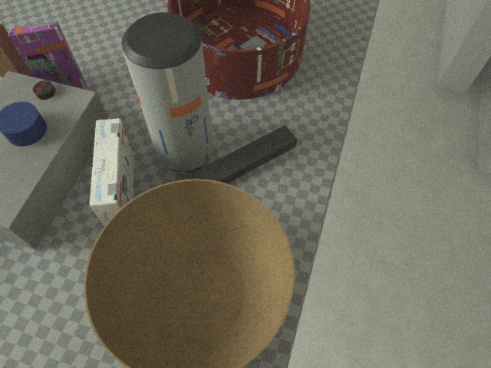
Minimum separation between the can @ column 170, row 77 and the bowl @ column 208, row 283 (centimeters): 4.4 cm
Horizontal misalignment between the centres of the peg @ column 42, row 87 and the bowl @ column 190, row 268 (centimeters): 21.9 cm
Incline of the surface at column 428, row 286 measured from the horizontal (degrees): 0 deg
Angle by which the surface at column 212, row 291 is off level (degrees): 0 deg
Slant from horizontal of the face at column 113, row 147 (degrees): 0 deg
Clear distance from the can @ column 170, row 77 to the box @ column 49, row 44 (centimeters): 10.4 cm
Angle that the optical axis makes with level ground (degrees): 60 deg
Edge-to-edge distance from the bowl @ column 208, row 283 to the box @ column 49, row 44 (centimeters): 17.9 cm
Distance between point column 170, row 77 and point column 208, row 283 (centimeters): 15.8 cm
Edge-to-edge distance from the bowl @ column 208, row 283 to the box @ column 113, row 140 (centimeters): 1.3 cm
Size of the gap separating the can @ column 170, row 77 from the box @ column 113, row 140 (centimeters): 2.1 cm
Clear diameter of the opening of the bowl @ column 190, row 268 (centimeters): 13.2 cm
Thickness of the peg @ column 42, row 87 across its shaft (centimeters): 1.7 cm
